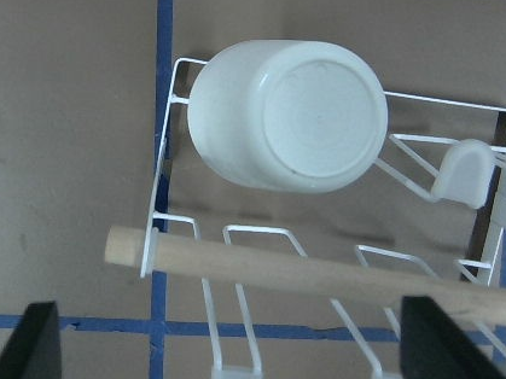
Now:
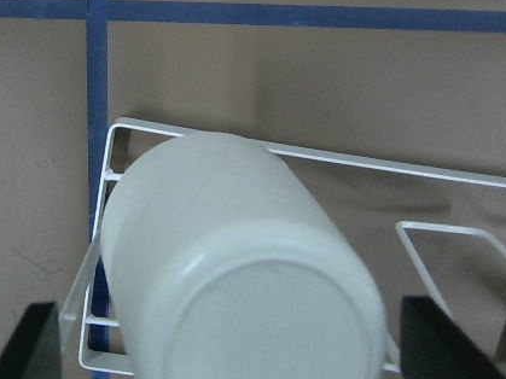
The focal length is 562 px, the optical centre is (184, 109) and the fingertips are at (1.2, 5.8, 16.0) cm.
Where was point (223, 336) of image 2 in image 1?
[295, 101]
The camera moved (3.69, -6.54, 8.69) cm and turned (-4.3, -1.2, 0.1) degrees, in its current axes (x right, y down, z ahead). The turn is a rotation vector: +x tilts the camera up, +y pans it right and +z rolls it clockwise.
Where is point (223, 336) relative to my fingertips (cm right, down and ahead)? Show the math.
Match in image 1: (295, 101)
Lens distortion: small
Corrected for the turn = (295, 101) rotated by (4.3, 1.2, -0.1) degrees = (308, 58)
Parallax in y = 58 - 336 = -278 px
Pixels from centre = 58 - 109 = -51 px
Depth = (focal length * move down - pixels from centre * move ahead) / parallax = (562 * (-6.54) - (-51) * 8.69) / (-278) = (-3675.48 - (-443.19)) / (-278) = -3232.29 / (-278) = 11.6 cm
Right of the camera = (x - centre x) * depth / focal length = (223 - 184) * 11.6 / 562 = 0.8 cm
Down from the camera = (y - centre y) * depth / focal length = (336 - 109) * 11.6 / 562 = 4.7 cm
From the fingertips = (right, down, depth) - fingertips = (0.8, 4.7, 11.6) - (1.2, 5.8, 16.0) = (-0.4, -1.1, -4.4) cm
Is that point where the fingertips would close? maybe
